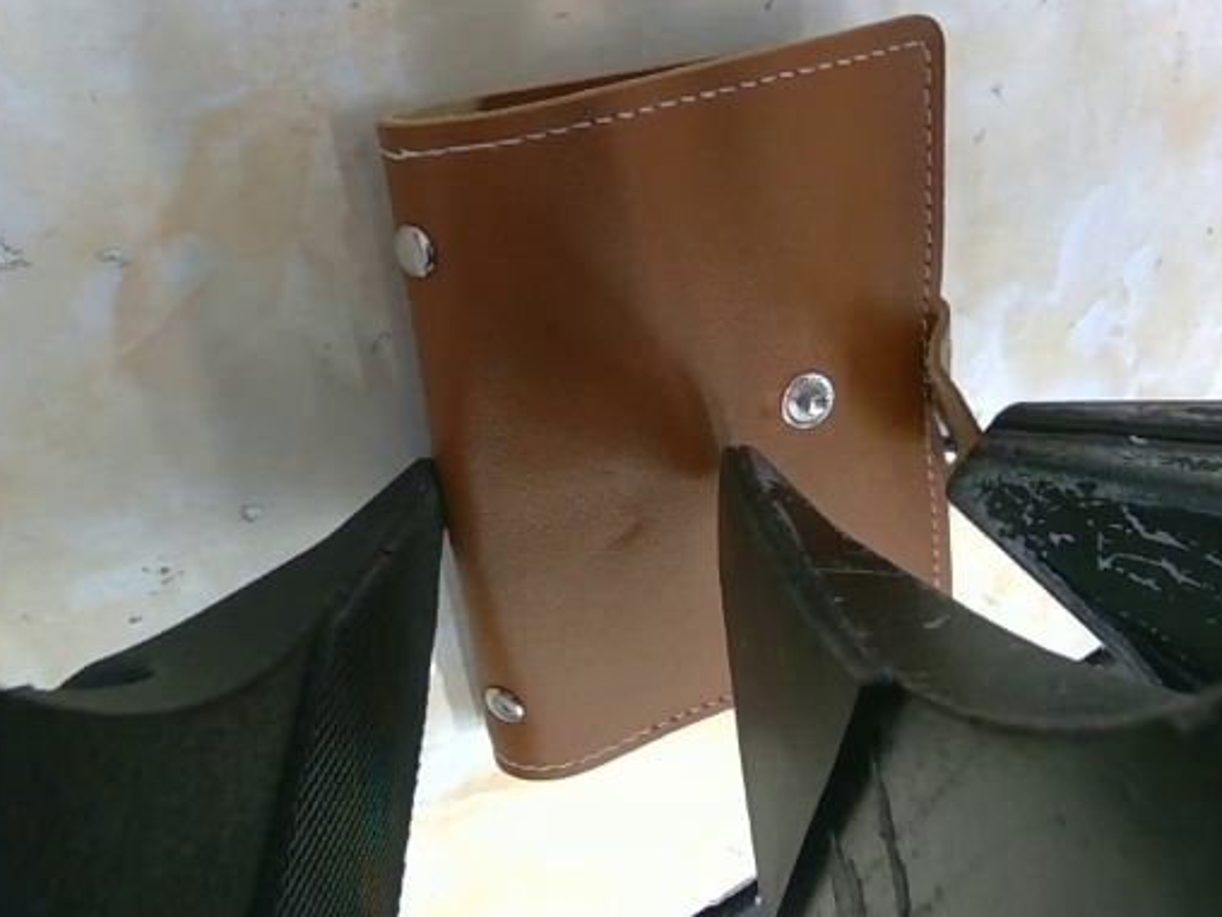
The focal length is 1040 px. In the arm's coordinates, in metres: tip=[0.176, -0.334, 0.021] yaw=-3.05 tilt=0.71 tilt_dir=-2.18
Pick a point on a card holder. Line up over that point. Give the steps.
Card holder: at (665, 391)
Where the gripper would land: (582, 474)
Gap right in the image ≈ 0.010 m
Gap up in the image ≈ 0.013 m
Image right, in the arm's axes = (cos(yaw), sin(yaw)) = (cos(-3.05), sin(-3.05)) = (-0.996, -0.091)
Image up, in the arm's axes = (-sin(yaw), cos(yaw)) = (0.091, -0.996)
Move = gap right × image right + gap up × image up = 0.010 × (-0.996, -0.091) + 0.013 × (0.091, -0.996) = (-0.009, -0.014) m
Target = tip + move = (0.176, -0.334) + (-0.009, -0.014) = (0.167, -0.348) m
Distance to move = √((-0.009)² + (-0.014)²) = 0.017 m
Lined up to begin with (within 0.02 m)? 0.017 < 0.02, so yes
